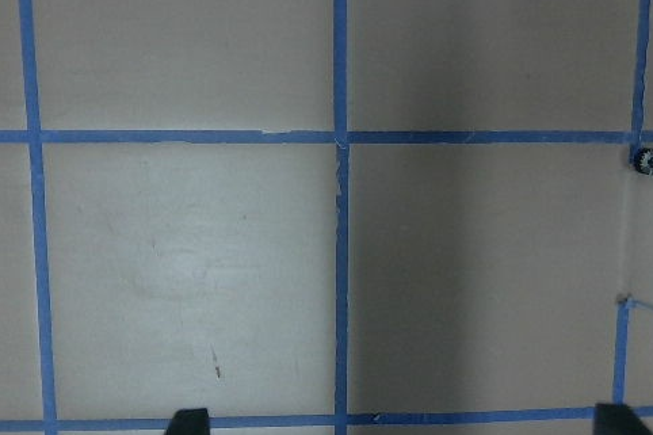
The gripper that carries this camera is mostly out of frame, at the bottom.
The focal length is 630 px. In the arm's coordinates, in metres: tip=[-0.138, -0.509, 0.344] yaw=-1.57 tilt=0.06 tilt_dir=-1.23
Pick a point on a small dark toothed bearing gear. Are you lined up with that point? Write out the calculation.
Small dark toothed bearing gear: at (648, 163)
Where the gripper would land: (341, 224)
Gap right in the image ≈ 0.254 m
Gap up in the image ≈ 0.046 m
Image right, in the arm's axes = (cos(yaw), sin(yaw)) = (cos(-1.57), sin(-1.57)) = (0.001, -1.000)
Image up, in the arm's axes = (-sin(yaw), cos(yaw)) = (1.000, 0.001)
Move = gap right · image right + gap up · image up = 0.254 · (0.001, -1.000) + 0.046 · (1.000, 0.001) = (0.046, -0.254) m
Goal = tip + move = (-0.138, -0.509) + (0.046, -0.254) = (-0.092, -0.763) m
Distance to move = √(0.046² + (-0.254)²) = 0.258 m
Lined up (within 0.02 m)? 0.258 ≥ 0.02, so no
